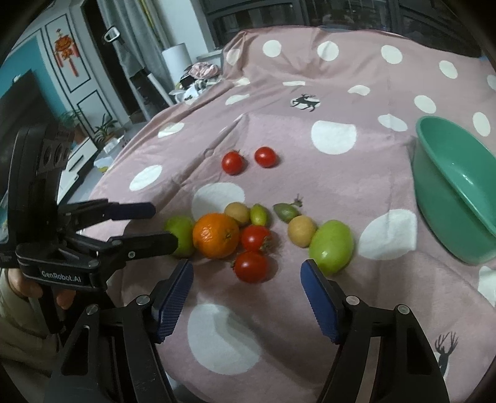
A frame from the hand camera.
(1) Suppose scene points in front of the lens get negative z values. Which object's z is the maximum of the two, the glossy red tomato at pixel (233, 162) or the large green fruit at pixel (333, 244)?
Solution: The large green fruit
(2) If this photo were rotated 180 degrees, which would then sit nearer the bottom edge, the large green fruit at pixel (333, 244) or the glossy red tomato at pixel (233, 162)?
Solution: The glossy red tomato
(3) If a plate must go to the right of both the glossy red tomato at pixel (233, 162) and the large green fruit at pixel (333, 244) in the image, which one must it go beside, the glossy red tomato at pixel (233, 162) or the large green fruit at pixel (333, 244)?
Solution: The large green fruit
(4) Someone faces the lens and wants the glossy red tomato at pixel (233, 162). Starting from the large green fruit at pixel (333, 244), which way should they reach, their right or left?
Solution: Right
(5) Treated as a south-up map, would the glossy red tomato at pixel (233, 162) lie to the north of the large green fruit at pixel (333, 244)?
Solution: No
